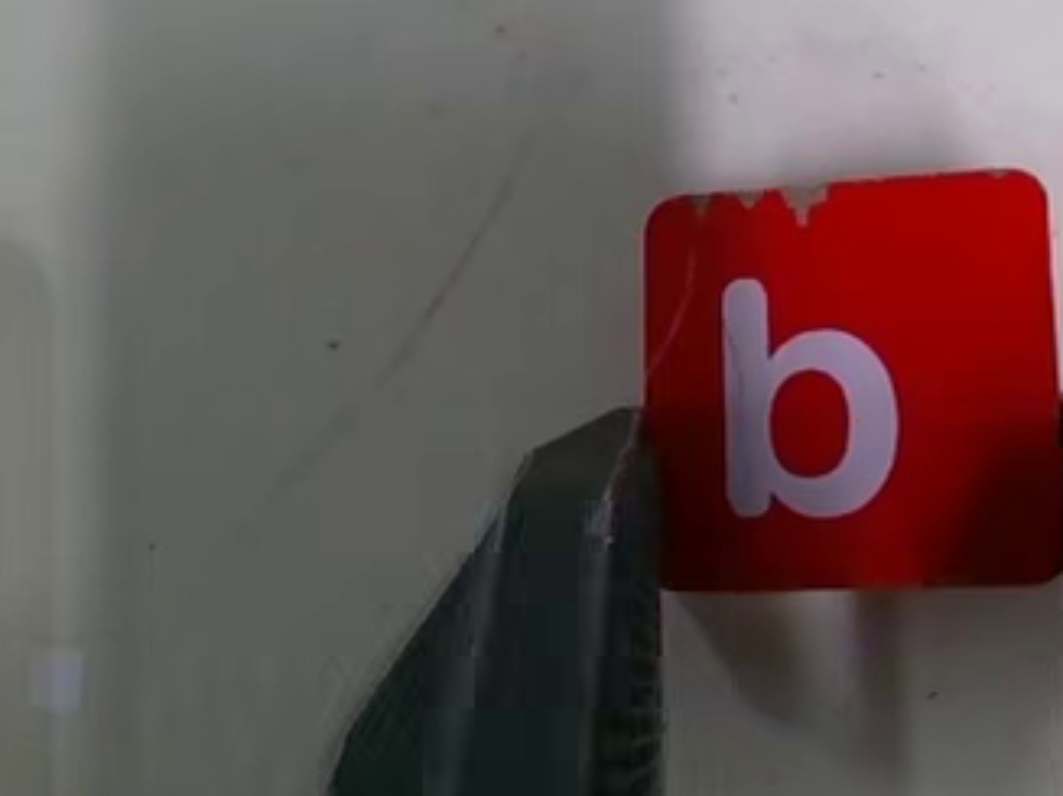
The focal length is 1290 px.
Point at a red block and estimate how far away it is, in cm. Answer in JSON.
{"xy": [853, 339], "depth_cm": 10.1}
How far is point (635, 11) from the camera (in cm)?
12.1
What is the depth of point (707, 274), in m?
0.10
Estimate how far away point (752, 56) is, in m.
0.12
